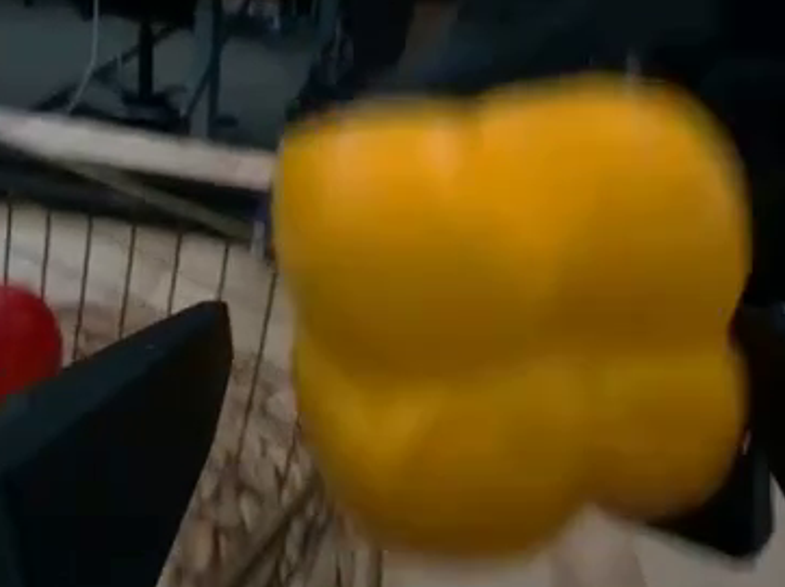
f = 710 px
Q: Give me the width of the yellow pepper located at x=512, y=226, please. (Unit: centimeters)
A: Just about 5.9 cm.
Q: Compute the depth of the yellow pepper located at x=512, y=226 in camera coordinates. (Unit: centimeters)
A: Close to 8.3 cm.
